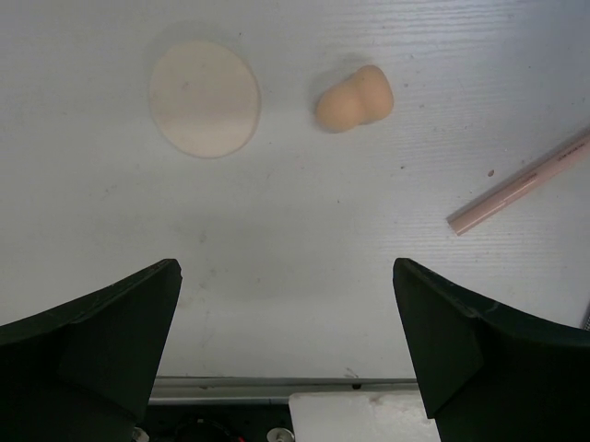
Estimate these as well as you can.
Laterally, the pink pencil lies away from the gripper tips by 21.9 cm right.
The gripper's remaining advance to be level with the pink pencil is 13.5 cm.
